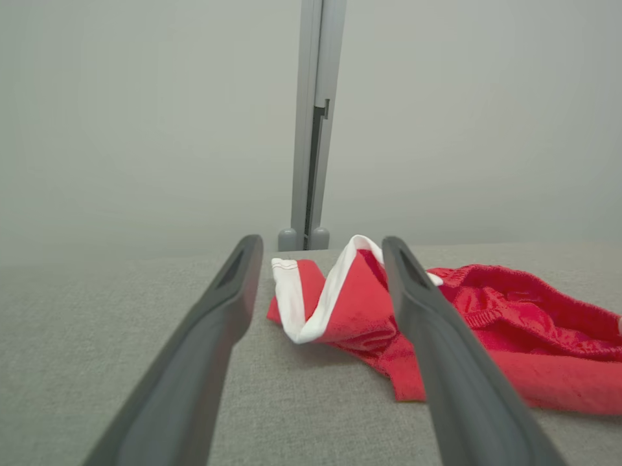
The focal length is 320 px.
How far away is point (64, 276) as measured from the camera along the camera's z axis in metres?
0.33

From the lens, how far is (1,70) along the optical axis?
1.457 feet

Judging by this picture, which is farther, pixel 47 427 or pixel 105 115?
pixel 105 115

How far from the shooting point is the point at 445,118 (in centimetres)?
59.6

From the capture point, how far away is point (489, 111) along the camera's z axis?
601 millimetres

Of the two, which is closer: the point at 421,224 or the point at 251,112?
the point at 251,112

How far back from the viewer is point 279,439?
0.629 ft

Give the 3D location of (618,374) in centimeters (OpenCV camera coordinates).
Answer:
(19.9, 9.3, 18.8)

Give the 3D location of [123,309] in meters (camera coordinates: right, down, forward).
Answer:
(-0.163, 0.066, 0.286)

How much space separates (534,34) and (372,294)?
638mm

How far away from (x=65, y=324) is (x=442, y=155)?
0.64 meters

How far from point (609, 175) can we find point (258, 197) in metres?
0.85

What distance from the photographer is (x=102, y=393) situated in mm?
213

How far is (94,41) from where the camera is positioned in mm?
449

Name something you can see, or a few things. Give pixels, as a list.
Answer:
- garment [501,343]

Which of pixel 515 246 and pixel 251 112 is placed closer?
pixel 515 246

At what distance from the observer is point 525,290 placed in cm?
27.2

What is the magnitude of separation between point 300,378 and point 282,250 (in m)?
0.46
